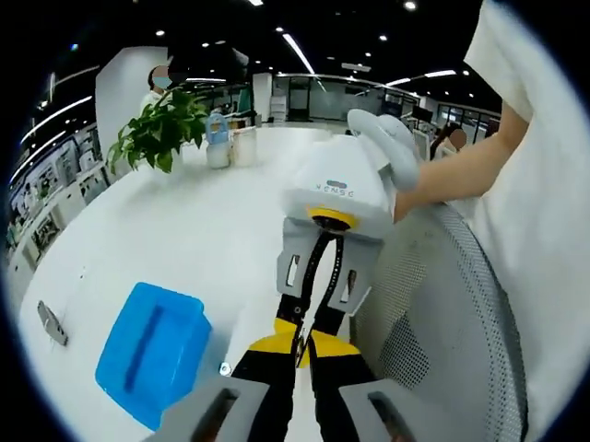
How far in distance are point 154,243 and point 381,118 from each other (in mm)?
442

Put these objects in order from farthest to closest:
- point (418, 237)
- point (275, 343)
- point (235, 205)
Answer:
point (235, 205), point (418, 237), point (275, 343)

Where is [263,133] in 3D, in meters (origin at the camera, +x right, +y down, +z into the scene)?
(-0.313, -0.760, 1.218)

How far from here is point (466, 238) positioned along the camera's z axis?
0.554ft

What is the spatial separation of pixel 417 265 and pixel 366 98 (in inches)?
225.22

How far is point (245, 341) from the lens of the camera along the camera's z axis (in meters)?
0.21

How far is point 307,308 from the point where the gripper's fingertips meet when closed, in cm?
4.2

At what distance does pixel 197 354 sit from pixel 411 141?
0.27 meters

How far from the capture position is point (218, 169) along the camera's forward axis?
2.078 ft

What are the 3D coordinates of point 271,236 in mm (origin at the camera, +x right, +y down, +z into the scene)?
(-67, -6, 363)

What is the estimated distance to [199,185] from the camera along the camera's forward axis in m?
0.53

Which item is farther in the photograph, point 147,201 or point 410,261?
point 147,201

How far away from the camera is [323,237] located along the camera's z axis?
0.15m

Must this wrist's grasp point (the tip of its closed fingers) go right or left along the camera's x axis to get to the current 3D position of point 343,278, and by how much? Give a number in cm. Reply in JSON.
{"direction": "right", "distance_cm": 2.4}

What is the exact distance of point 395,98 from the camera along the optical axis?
12.907 ft

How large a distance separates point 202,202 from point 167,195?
0.17m

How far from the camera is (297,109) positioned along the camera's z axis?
464.0 cm

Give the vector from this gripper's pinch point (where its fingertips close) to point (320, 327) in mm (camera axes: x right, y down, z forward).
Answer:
(7, 11, 27)

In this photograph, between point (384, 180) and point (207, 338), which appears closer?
point (384, 180)

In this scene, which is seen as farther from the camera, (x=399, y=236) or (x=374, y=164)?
(x=399, y=236)

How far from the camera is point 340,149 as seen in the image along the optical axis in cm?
9.3

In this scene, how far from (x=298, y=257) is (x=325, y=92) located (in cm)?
577.5

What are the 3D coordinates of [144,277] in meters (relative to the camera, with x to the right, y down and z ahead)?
(-0.293, 0.069, 0.255)

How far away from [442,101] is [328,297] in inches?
260.67

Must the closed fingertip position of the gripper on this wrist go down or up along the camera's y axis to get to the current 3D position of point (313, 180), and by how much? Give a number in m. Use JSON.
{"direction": "up", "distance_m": 0.086}

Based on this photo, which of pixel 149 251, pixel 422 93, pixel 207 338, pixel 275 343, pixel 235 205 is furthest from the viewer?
pixel 422 93

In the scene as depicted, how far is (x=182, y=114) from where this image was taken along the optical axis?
0.41 meters
